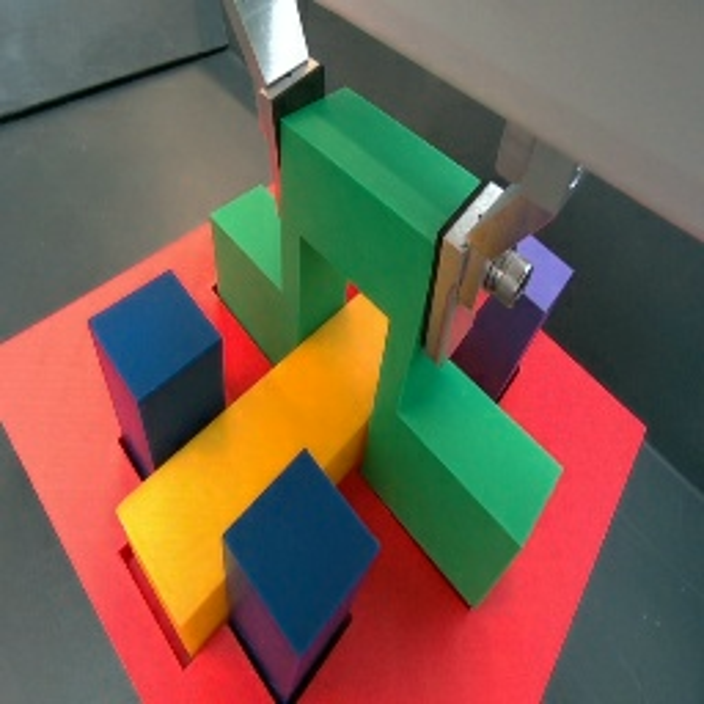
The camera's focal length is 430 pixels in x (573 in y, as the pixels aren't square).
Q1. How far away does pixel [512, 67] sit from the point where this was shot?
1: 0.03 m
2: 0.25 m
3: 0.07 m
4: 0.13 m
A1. 3

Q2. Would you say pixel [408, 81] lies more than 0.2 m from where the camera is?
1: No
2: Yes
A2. 2

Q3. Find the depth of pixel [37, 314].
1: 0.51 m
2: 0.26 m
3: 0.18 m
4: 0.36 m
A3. 2

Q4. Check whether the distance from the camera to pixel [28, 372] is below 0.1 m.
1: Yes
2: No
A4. 2

